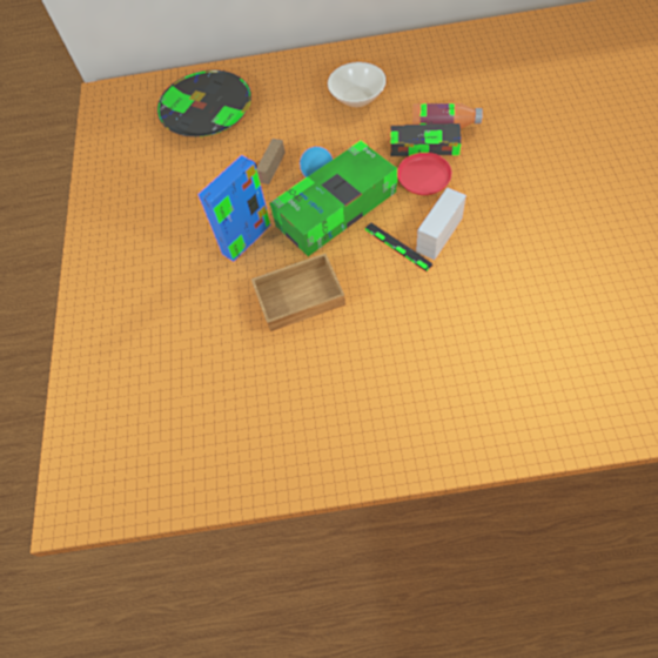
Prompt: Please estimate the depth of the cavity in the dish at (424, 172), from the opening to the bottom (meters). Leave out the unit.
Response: 0.012

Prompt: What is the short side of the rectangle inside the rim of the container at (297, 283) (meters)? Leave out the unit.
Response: 0.089

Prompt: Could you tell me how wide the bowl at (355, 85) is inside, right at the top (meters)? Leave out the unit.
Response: 0.118

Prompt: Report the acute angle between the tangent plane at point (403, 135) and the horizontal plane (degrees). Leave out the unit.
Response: 0

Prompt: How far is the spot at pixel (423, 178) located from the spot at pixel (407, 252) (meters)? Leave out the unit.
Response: 0.186

